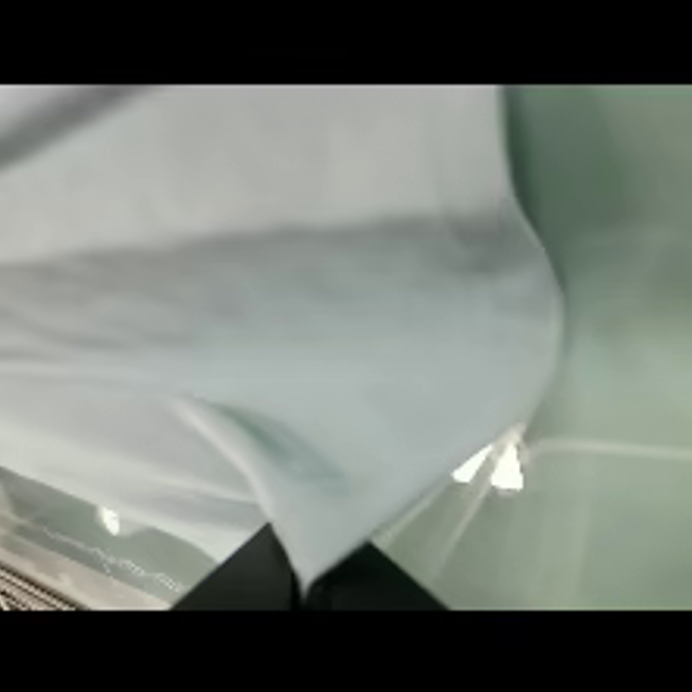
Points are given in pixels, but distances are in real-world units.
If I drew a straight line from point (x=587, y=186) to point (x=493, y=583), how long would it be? roughly 0.139 m
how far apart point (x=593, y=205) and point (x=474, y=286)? roughly 0.038 m
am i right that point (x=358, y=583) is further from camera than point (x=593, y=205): no
